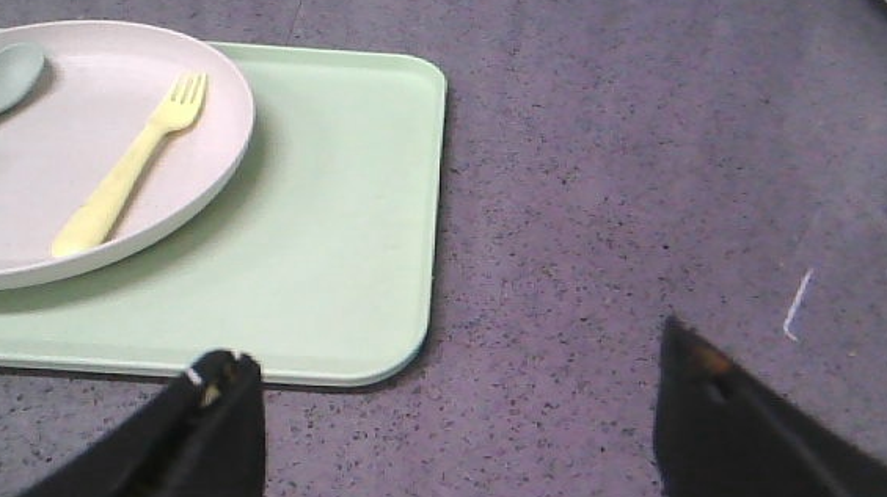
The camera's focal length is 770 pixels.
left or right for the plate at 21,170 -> Left.
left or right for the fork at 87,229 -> Left.
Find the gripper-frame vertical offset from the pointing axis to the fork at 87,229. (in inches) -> In the gripper's frame, the vertical correction needed to align with the fork at 87,229 is 3.3 inches down.
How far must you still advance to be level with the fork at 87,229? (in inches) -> 10.1 inches in the pointing direction.
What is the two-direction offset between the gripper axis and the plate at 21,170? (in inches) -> The gripper should go 9.3 inches left and 2.8 inches down.
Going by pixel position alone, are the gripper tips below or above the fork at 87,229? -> The gripper tips appear below the fork at 87,229 in the photo.
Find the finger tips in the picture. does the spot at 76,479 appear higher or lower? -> In the picture, the spot at 76,479 appears lower than the finger tips.
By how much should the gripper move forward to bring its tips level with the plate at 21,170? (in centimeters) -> Looks like 30.5 centimeters.
